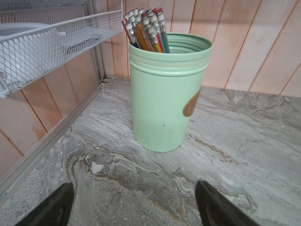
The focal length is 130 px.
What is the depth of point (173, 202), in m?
0.173
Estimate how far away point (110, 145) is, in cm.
24.2
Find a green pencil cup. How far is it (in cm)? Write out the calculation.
Position in the image: (161, 98)
Edge pixels: (131, 82), (197, 98)
Span in pixels = √((197 - 131)² + (98 - 82)²) = 68 px
Actual span ≈ 9.5 cm
Depth = focal length · actual span / span in pixels = 130 · 9.5 / 68 = 18.2 cm
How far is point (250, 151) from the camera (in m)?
0.224
